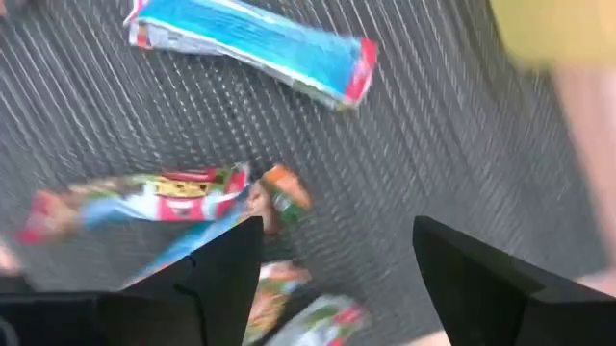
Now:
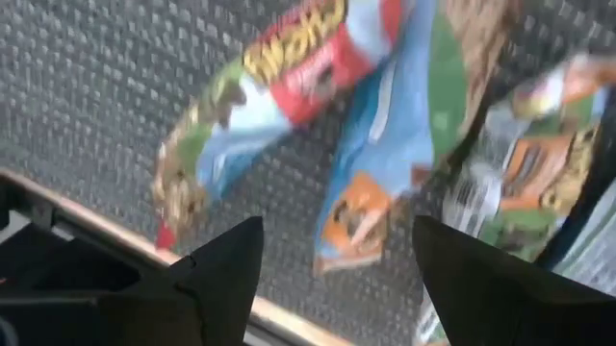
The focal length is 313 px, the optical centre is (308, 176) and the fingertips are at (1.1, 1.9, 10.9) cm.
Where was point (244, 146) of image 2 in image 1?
[126, 212]
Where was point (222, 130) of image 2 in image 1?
[120, 199]
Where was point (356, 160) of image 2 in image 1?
[180, 253]
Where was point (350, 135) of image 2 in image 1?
[184, 240]
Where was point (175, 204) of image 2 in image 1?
[54, 220]
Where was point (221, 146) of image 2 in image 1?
[112, 204]
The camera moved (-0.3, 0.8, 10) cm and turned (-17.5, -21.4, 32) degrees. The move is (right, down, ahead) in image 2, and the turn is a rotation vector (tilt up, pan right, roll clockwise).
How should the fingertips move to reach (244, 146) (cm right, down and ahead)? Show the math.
In image 1: (126, 212)
Lens distortion: small, but the shift is too small to rely on once the turn is undone
Depth ≈ 10.6 cm
Right of the camera = (x − centre x) × depth / focal length = (244 − 308) × 10.6 / 313 = -2.2 cm
Down from the camera = (y − centre y) × depth / focal length = (146 − 176) × 10.6 / 313 = -1.0 cm
Offset = (right, down, depth) − fingertips = (-2.2, -1.0, 10.6) − (1.1, 1.9, 10.9) = (-3.3, -2.9, -0.3) cm
Would the fingertips close on that exact spot? no
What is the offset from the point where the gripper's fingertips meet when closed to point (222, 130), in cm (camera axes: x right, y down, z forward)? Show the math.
In image 1: (120, 199)
Lens distortion: small
Without the rotation = (120, 199) rotated by (17.5, 21.4, -32) degrees = (262, 164)
Parallax in x = 262 − 222 = 40 px
Pixels from centre = 262 − 308 = -46 px
Depth = (focal length × move right − pixels from centre × move ahead) / parallax = (313 × (-0.3) − (-46) × 10) / 40 = (-93.9 − (-460)) / 40 = 366.1 / 40 = 9.2 cm
Right of the camera = (x − centre x) × depth / focal length = (222 − 308) × 9.2 / 313 = -2.5 cm
Down from the camera = (y − centre y) × depth / focal length = (130 − 176) × 9.2 / 313 = -1.4 cm
Offset = (right, down, depth) − fingertips = (-2.5, -1.4, 9.2) − (1.1, 1.9, 10.9) = (-3.6, -3.3, -1.7) cm
Would the fingertips close on that exact spot? no
